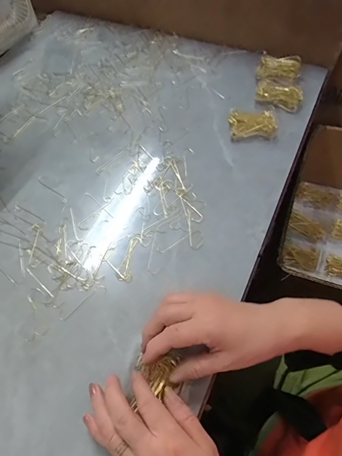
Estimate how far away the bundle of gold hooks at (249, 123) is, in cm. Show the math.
Edge pixels: (229, 125), (276, 123)
Real size ≈ 7.5 cm
Apparent size = √((276 - 229)² + (125 - 123)²) = 47 px
Focal length ≈ 330 px
Distance from the camera = focal length × real size / apparent size = 330 × 7.5 / 47 = 52.7 cm
